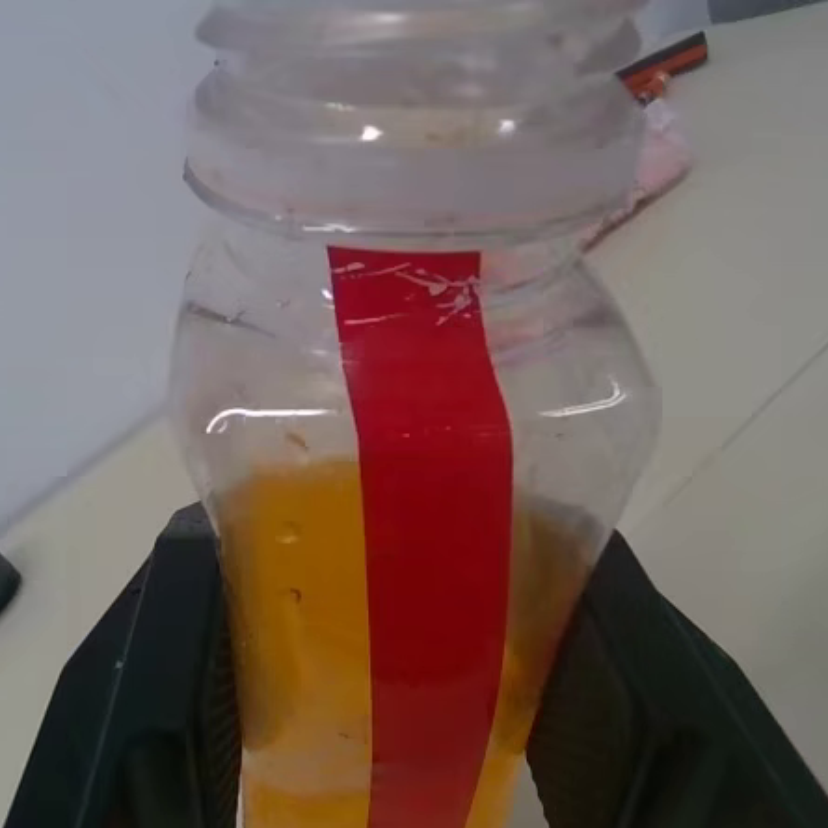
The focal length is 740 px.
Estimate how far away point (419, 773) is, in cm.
7.2
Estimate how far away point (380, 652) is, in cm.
6.5
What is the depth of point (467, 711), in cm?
6.9
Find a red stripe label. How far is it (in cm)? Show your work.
Location: (414, 587)
Edges: (367, 571), (508, 564)
Apparent size = sqrt((508 - 367)^2 + (571 - 564)^2) = 141 px
True size ≈ 1.2 cm
Depth = focal length * true size / apparent size = 740 * 1.2 / 141 = 6.3 cm
